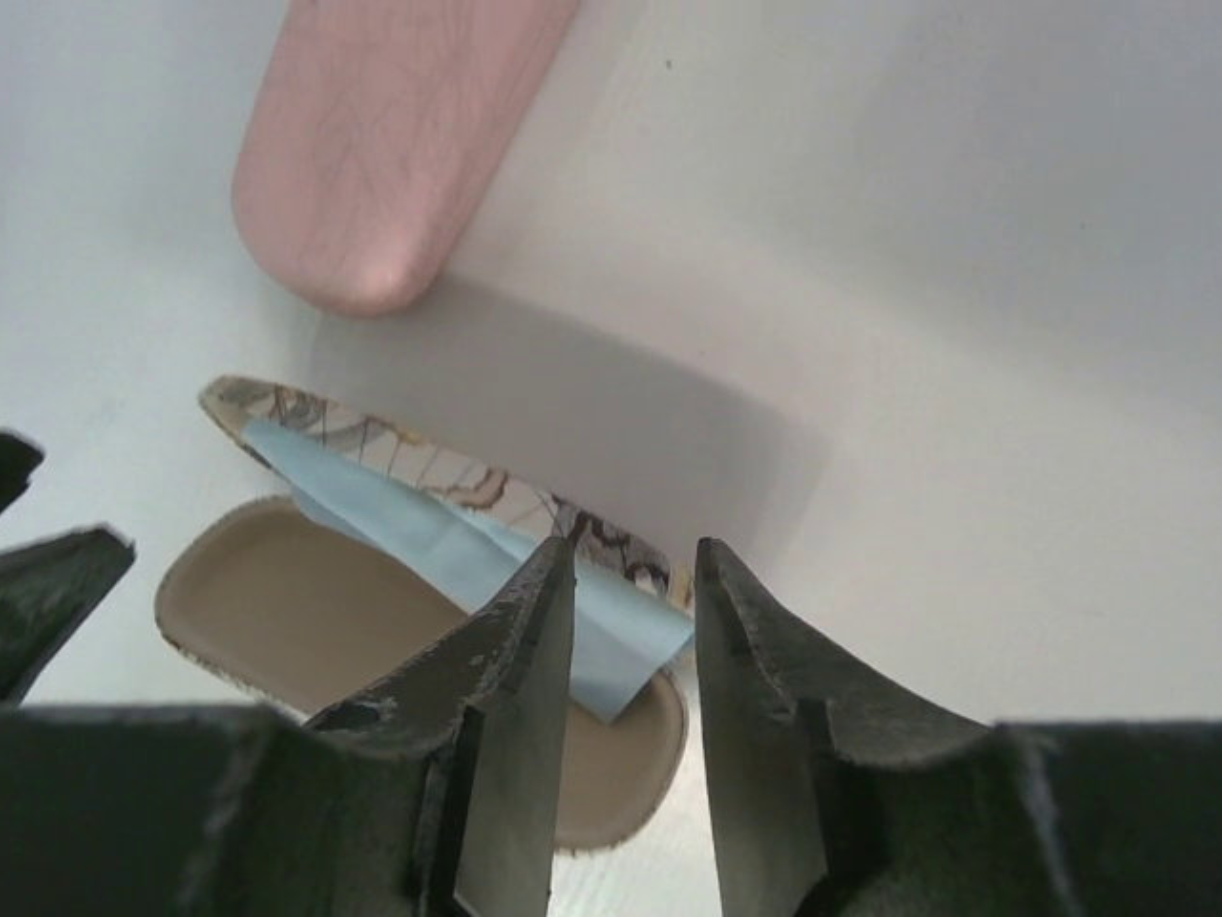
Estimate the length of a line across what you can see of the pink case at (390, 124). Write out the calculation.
True size ≈ 6.4 cm
Endpoints: (269, 64), (491, 175)
Size in pixels = √((491 − 269)² + (175 − 64)²) = 248 px
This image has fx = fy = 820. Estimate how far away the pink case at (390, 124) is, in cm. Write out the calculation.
Depth = focal length × true size / size in pixels = 820 × 6.4 / 248 = 21.2 cm
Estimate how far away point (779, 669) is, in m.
0.087
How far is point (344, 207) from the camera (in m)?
0.220
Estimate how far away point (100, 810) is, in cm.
3.1
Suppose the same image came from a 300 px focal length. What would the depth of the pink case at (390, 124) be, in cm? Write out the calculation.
Depth = focal length × true size / size in pixels = 300 × 6.4 / 248 = 7.7 cm
